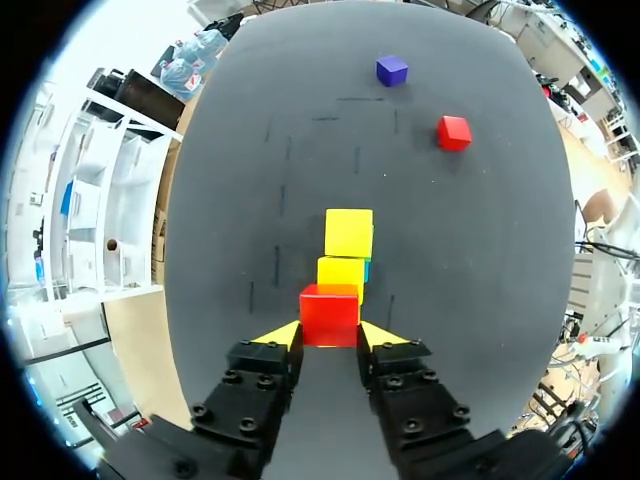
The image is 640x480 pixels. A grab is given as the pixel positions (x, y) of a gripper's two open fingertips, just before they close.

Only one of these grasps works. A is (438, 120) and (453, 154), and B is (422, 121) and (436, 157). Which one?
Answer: A

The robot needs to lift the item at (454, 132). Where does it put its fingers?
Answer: [[446, 114], [449, 162]]

